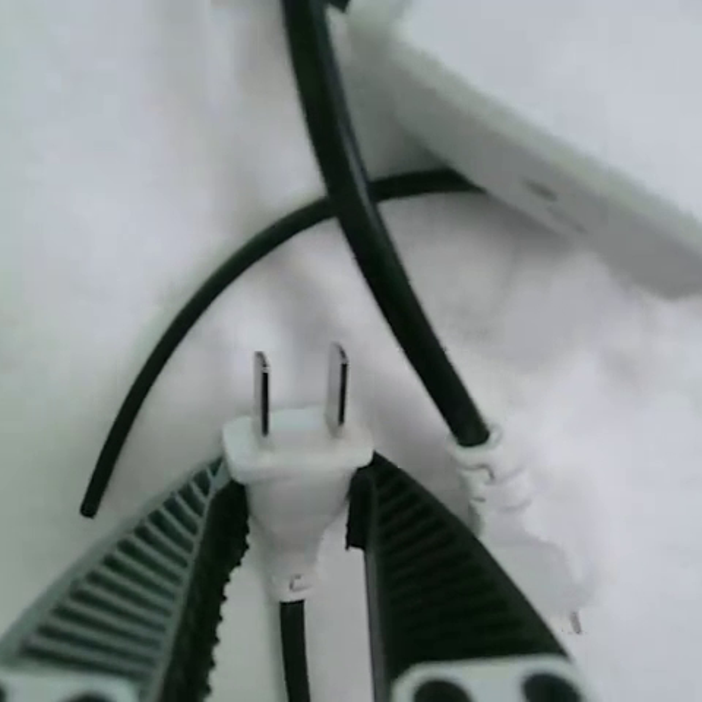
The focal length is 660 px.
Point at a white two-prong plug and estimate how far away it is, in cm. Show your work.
Position in the image: (296, 459)
Edge pixels: (247, 486), (372, 447)
Span in pixels = √((372 - 247)² + (486 - 447)²) = 131 px
True span ≈ 2.2 cm
Distance from the camera = focal length · true span / span in pixels = 660 · 2.2 / 131 = 11.1 cm
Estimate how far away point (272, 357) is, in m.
0.117
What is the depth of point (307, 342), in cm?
11.5
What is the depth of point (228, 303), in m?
0.113
